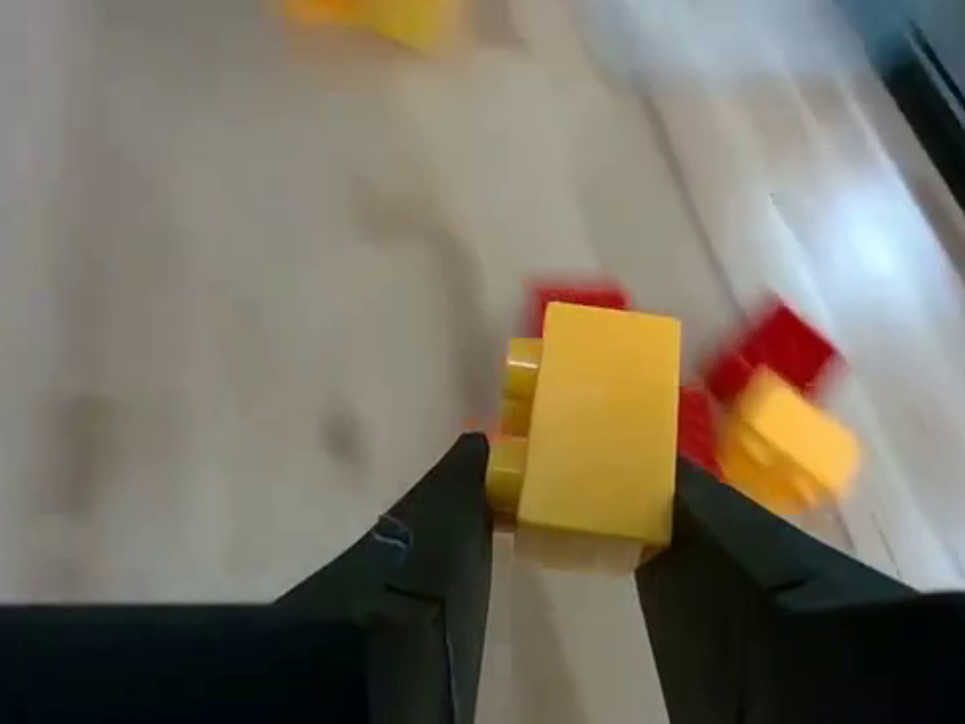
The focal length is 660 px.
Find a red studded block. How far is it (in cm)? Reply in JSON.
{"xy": [781, 344], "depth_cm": 20.6}
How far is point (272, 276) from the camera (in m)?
0.20
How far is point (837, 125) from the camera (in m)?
0.30
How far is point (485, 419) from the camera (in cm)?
19.8
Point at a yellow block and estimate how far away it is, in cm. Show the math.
Location: (789, 451)
Edges: (730, 413), (846, 490)
Span in pixels = √((846 - 730)² + (490 - 413)²) = 139 px
True span ≈ 3.6 cm
Depth = focal length × true span / span in pixels = 660 × 3.6 / 139 = 17.1 cm
